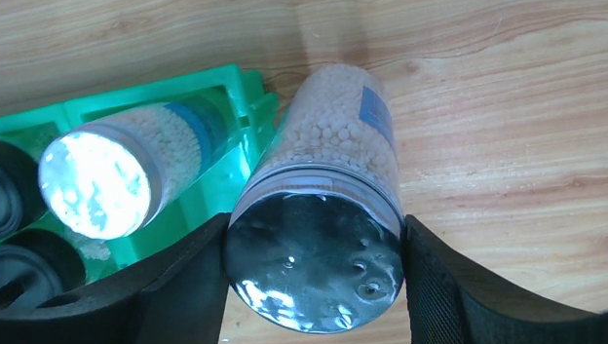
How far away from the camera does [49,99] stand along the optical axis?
37.0 centimetres

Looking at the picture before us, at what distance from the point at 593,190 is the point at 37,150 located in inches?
16.10

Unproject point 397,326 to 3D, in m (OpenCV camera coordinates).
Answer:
(0.088, 0.145, 0.389)

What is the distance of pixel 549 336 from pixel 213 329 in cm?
9.5

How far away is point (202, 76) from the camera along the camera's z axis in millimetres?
258

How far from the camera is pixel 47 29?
1.143 feet

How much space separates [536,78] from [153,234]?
311mm

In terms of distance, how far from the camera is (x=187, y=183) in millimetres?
252

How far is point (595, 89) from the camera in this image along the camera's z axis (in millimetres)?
290

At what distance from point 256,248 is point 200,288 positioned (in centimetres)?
2.5

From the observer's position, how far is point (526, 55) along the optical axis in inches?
11.46

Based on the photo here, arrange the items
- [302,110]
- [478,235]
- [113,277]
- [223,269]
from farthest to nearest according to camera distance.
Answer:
1. [478,235]
2. [302,110]
3. [223,269]
4. [113,277]

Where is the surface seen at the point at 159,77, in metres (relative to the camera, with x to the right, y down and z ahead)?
(-0.116, -0.076, 0.346)

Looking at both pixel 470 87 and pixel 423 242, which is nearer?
pixel 423 242

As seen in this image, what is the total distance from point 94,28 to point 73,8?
0.021 m

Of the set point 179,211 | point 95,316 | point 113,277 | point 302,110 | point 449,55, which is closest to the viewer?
point 95,316

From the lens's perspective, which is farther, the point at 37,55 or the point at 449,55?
the point at 37,55

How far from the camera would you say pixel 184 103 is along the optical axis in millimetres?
271

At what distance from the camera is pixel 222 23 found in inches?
12.69

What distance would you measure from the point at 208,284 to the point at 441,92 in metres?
0.253

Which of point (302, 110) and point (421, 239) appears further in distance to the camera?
point (302, 110)

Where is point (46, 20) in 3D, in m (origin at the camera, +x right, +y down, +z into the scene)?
(-0.206, -0.121, 0.346)

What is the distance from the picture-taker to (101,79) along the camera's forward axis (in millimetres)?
355
